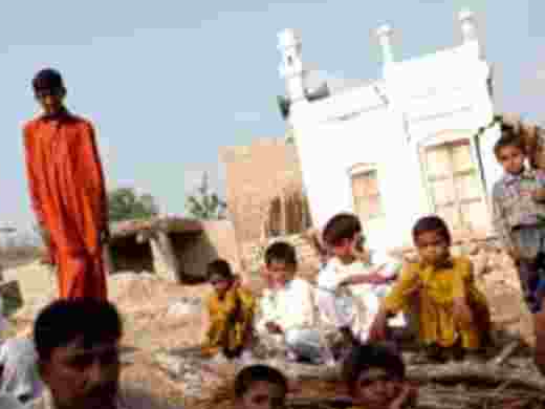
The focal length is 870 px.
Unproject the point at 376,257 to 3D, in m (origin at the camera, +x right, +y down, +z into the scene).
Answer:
(0.71, 0.36, 6.03)

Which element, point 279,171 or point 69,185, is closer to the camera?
point 69,185

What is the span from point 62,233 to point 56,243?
0.09 metres

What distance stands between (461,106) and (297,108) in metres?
2.63

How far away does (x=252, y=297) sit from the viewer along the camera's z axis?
6379 millimetres

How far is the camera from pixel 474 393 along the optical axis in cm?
362

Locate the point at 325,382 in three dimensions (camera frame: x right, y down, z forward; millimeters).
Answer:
(238, 802, 3938)

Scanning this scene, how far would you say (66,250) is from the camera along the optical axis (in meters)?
5.90

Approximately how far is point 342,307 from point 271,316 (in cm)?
46

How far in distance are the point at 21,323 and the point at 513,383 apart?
7568 millimetres

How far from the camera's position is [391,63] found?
14558 mm

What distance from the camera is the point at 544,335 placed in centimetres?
349

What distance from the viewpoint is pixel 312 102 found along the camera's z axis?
48.8 feet

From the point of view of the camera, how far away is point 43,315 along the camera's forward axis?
2.37 m

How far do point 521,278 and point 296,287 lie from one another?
1.74 meters

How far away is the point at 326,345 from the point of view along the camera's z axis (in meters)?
5.31

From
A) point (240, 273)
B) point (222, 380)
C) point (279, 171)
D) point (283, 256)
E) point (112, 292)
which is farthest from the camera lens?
point (279, 171)

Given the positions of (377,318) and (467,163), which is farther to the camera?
(467,163)

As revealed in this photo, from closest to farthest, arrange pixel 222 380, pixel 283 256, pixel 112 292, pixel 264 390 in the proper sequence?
pixel 264 390 → pixel 222 380 → pixel 283 256 → pixel 112 292

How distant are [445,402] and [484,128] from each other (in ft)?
35.7

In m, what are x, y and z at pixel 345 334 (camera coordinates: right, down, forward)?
(0.45, 0.80, 5.43)

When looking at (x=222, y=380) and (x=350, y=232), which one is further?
(x=350, y=232)

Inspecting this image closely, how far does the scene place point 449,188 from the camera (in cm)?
1429
